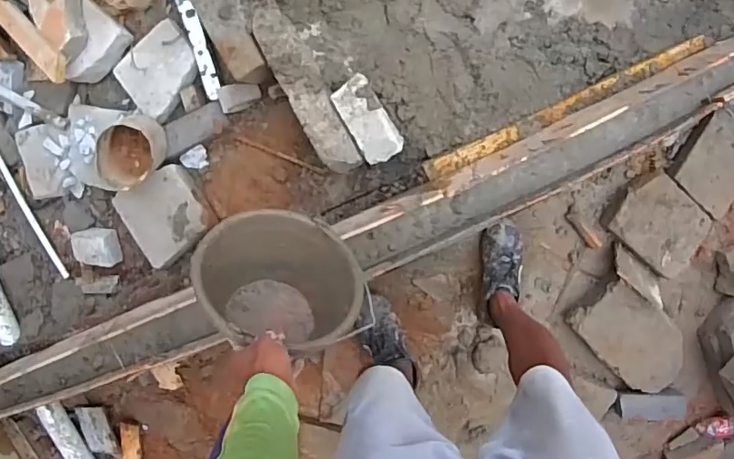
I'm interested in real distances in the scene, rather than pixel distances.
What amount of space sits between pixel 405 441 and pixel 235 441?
0.264 meters

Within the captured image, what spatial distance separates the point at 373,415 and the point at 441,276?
0.604m

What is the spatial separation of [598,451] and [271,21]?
3.264ft

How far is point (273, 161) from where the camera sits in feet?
4.293

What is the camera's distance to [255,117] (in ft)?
4.237

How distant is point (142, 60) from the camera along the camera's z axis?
1235 mm

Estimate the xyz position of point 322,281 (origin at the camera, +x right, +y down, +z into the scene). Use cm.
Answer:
(-7.1, 8.3, 88.9)

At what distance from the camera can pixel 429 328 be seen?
134.3cm

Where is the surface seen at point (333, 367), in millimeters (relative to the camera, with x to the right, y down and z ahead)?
(-86, 345, 1360)

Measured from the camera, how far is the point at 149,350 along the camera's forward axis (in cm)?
111.8

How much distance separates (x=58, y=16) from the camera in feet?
3.743

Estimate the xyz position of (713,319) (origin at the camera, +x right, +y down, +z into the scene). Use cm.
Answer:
(95.4, 27.9, 132.1)

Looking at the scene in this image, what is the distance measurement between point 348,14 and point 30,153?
3.098 feet

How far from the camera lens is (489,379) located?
4.358ft

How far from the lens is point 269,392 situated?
0.565 metres

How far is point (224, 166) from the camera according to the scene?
1.323 metres

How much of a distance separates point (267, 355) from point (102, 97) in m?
1.019
